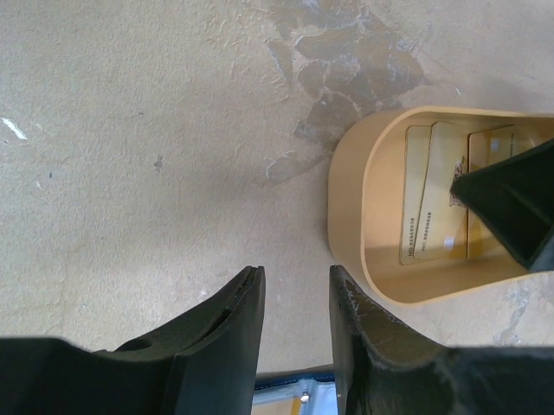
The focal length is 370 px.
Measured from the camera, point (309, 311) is 8.5 inches away.
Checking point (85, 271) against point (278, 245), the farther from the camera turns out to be point (278, 245).
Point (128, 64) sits 6.4 inches from the camera.
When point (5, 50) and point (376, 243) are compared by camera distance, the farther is point (376, 243).
